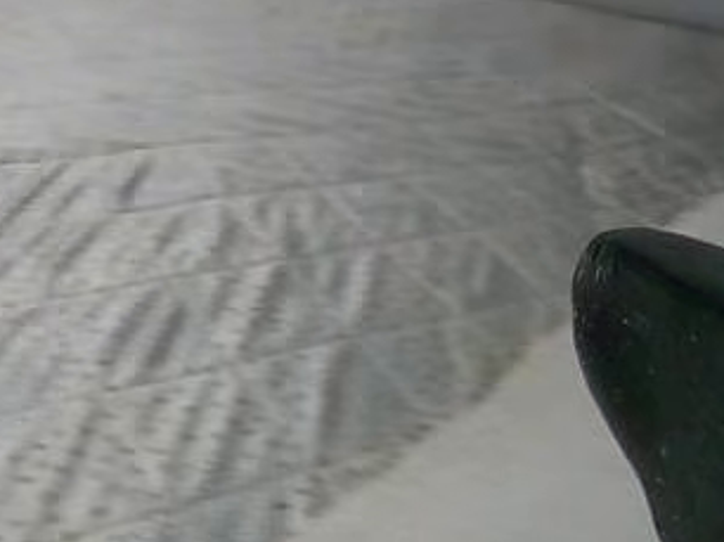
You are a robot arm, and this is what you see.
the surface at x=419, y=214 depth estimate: 85cm
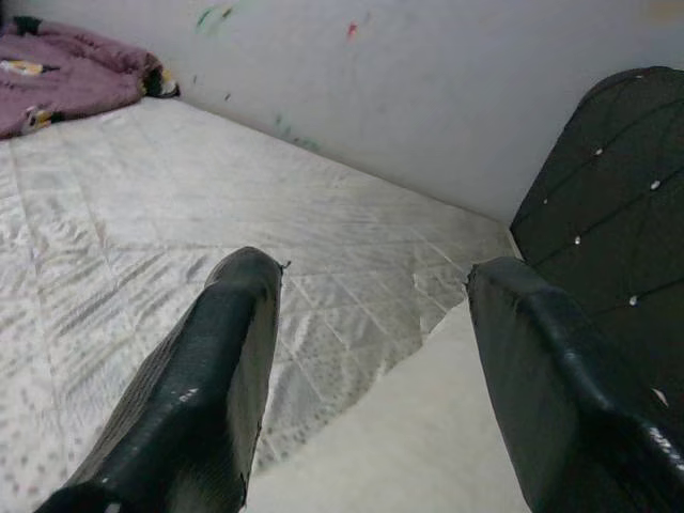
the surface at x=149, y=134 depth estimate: 113cm
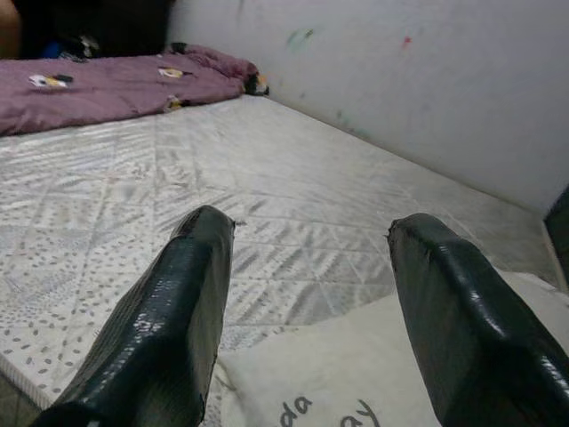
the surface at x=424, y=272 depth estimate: 8cm
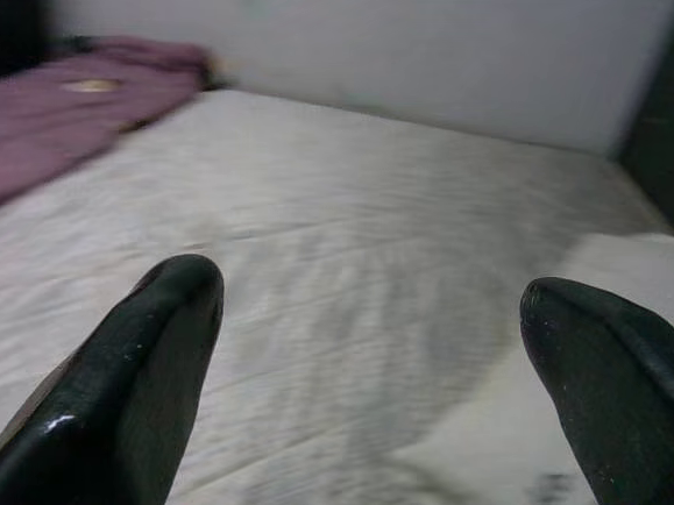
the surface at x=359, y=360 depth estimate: 58cm
